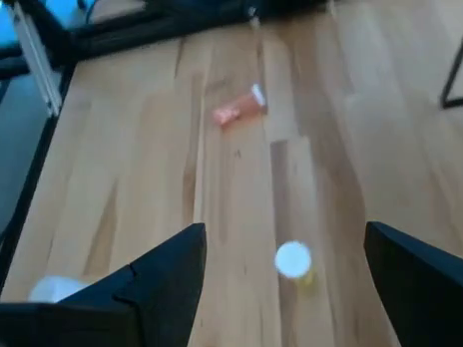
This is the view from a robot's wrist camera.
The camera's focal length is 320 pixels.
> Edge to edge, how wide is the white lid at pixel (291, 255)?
My estimate is 2.6 cm.
